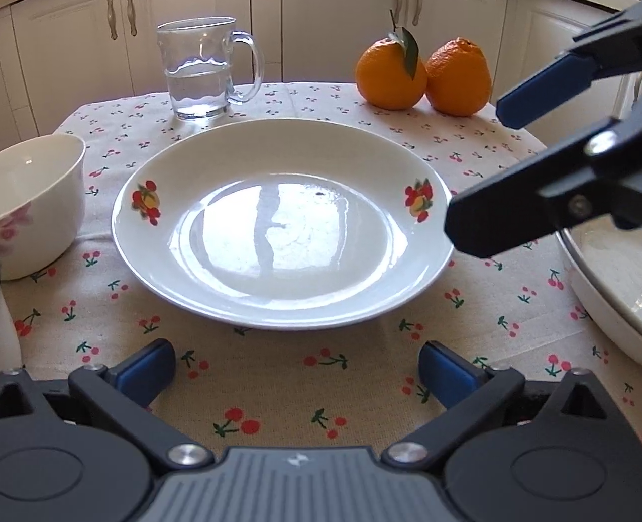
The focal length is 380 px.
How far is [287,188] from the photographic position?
0.243m

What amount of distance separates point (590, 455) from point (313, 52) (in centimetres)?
115.4

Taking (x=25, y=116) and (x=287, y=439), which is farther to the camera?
(x=25, y=116)

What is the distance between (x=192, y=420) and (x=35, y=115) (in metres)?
1.272

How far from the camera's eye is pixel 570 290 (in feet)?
0.638

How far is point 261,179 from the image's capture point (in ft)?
0.814

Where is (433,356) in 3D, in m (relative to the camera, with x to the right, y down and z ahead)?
(0.042, 0.036, 0.133)

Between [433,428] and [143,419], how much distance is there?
0.197ft

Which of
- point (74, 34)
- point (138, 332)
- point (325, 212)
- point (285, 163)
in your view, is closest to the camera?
point (138, 332)

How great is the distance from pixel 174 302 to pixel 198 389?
0.130 feet

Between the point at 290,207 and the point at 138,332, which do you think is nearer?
the point at 138,332

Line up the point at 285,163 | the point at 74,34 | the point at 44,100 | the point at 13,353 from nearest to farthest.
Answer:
the point at 13,353
the point at 285,163
the point at 74,34
the point at 44,100

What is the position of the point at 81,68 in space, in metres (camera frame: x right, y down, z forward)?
(-0.709, -0.579, 0.846)

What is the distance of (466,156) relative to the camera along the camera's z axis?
31.6 cm

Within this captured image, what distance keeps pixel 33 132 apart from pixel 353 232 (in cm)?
126.8

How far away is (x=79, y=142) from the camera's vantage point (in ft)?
0.612

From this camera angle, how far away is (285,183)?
0.246 meters

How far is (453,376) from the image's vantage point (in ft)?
0.377

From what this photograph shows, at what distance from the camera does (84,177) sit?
0.840 ft

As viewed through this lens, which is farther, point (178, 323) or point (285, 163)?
point (285, 163)

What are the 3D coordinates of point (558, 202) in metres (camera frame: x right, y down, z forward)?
(0.054, -0.013, 0.072)

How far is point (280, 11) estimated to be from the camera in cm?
89.1

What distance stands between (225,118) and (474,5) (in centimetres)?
109.3
